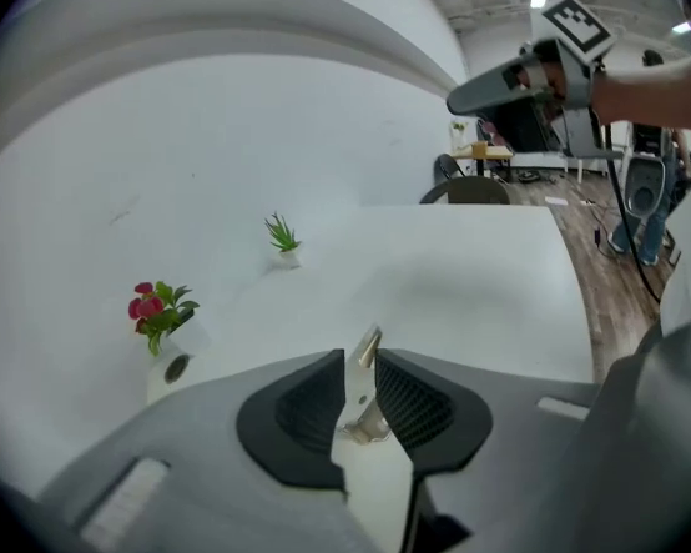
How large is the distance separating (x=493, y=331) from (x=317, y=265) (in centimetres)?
35.7

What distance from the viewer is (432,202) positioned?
3.538 ft

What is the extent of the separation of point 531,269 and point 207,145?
669 mm

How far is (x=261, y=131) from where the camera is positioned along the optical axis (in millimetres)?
384

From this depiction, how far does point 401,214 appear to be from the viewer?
513 millimetres

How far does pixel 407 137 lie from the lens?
0.889 metres

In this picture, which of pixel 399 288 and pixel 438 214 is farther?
pixel 438 214

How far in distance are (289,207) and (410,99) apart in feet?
3.774

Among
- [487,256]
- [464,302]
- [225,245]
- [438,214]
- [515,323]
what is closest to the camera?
[515,323]

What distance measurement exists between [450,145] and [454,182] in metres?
1.077

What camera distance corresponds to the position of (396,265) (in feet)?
1.118

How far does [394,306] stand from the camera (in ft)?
0.882

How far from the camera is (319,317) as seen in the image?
300 millimetres

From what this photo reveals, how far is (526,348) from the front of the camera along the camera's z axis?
0.150m

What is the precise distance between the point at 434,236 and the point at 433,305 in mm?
190

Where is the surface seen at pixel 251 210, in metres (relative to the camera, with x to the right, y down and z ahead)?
(-0.235, -0.159, 0.425)

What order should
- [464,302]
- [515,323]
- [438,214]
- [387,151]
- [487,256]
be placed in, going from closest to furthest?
[515,323]
[464,302]
[487,256]
[438,214]
[387,151]

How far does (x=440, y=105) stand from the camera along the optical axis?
126.7cm

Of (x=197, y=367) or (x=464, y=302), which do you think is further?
(x=197, y=367)

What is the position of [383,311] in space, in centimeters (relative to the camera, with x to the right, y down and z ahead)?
(5.5, 5.1, 26.9)

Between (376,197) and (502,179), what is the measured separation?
3.228m

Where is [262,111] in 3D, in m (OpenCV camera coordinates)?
(-0.226, -0.421, 0.367)
